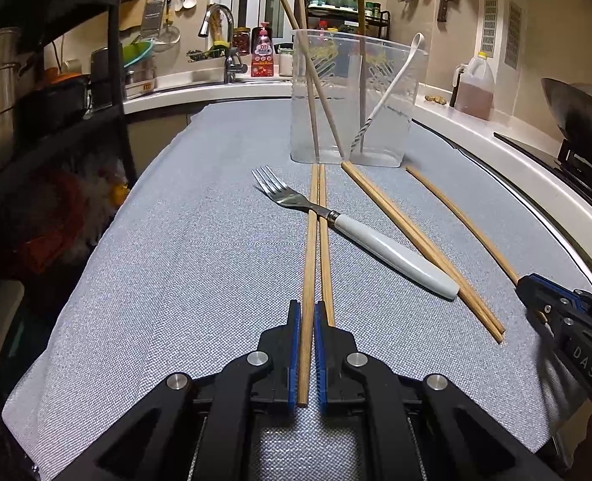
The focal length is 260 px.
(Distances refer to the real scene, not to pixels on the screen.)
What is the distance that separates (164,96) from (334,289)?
2.506 ft

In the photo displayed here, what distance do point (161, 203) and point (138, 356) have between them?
15.0 cm

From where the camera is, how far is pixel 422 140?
0.407 m

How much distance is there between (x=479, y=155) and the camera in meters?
0.334

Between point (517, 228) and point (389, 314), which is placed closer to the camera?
point (389, 314)

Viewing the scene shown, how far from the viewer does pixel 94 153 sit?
2.019 ft

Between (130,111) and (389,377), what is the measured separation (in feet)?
2.891

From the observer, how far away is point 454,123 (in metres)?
0.382

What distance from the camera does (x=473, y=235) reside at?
19.0cm

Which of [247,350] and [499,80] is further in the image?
[499,80]

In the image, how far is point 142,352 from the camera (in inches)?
4.04

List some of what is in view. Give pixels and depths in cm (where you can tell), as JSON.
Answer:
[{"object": "grey cloth", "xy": [181, 264], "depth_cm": 15.3}, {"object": "fork", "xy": [350, 227], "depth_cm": 17.8}, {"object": "clear plastic container", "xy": [352, 100]}, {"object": "single chopstick", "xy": [470, 225], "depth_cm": 19.8}]

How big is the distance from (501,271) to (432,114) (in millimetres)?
428

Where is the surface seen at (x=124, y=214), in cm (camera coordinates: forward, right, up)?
(20.0, -15.8, 2.4)

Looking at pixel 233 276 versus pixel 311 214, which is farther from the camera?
pixel 311 214

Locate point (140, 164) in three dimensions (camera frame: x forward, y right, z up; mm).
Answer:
(728, -525, 254)

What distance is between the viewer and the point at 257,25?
966 millimetres

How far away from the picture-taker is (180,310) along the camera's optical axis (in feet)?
0.412
